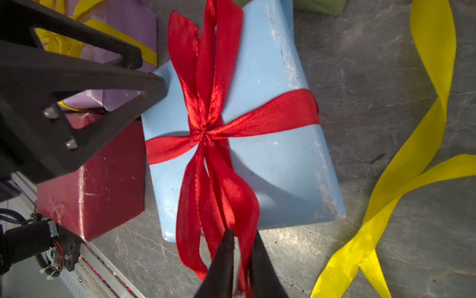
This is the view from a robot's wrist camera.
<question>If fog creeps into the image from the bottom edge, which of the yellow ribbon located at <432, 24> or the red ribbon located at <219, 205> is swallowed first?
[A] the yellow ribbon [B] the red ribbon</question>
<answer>[B]</answer>
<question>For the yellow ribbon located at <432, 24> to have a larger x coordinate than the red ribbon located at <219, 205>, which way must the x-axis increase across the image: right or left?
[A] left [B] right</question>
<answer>[B]</answer>
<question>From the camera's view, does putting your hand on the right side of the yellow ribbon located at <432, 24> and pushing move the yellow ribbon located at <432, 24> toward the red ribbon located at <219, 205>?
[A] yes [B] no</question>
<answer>[A]</answer>
